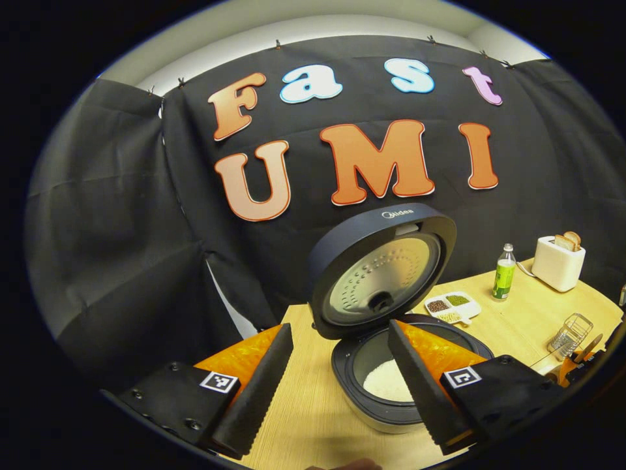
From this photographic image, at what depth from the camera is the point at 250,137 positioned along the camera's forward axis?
682mm

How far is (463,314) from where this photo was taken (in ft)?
1.469

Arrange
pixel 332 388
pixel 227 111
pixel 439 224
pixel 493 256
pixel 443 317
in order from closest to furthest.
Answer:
pixel 439 224 < pixel 332 388 < pixel 443 317 < pixel 493 256 < pixel 227 111

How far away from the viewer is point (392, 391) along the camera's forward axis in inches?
9.84

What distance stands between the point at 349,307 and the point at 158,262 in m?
0.708

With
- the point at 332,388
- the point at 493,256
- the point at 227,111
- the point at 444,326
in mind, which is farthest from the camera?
the point at 227,111

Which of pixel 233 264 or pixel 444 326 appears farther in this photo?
pixel 233 264

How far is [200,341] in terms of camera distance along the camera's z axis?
712 millimetres

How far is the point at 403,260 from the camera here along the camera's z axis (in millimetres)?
261

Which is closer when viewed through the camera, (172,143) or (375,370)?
(375,370)

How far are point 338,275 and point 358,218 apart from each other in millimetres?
71

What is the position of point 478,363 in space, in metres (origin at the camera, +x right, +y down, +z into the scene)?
(0.077, 0.070, 0.056)

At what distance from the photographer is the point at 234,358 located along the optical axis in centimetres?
8.9

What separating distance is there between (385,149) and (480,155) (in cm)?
36.4

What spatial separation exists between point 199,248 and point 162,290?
0.338 meters

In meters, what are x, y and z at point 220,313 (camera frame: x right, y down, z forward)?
(-0.484, 0.450, 0.930)

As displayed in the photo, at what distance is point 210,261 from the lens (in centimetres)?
92.2

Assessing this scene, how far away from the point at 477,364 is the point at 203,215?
997 millimetres

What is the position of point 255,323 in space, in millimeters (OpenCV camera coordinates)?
(-346, 577, 1082)

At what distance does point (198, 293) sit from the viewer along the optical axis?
804 mm

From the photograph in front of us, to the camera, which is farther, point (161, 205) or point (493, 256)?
point (161, 205)

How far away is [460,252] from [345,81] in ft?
2.708

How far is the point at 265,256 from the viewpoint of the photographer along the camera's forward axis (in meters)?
0.822
